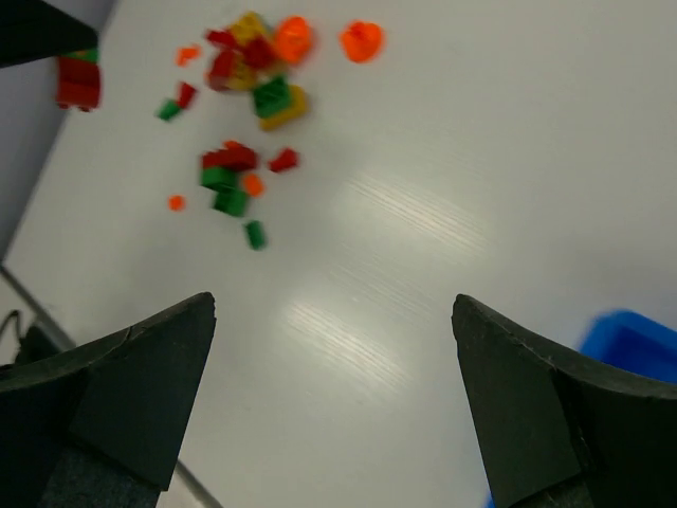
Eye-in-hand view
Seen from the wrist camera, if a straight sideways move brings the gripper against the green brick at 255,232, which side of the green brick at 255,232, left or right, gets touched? right
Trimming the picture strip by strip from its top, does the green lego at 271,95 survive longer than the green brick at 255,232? no
